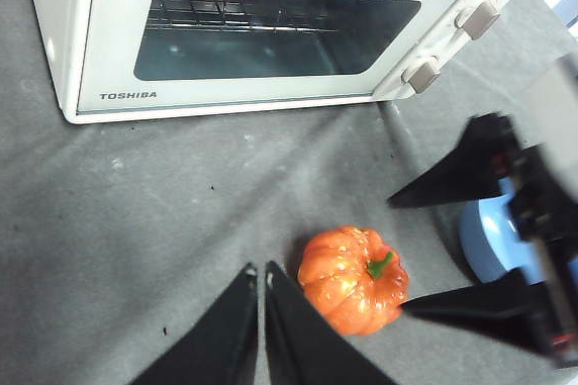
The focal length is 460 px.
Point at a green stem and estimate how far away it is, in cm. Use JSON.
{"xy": [374, 267], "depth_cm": 34.3}
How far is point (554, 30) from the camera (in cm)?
86.5
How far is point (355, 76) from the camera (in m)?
0.446
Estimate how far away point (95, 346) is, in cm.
28.7
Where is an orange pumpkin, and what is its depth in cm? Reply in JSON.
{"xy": [352, 276], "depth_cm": 32.6}
